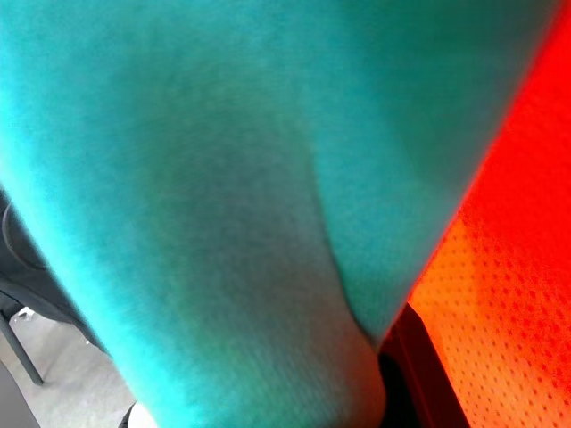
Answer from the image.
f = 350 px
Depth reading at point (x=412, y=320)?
~6.7cm

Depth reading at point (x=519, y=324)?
~16.8cm

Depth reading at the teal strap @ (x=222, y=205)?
~4.9cm

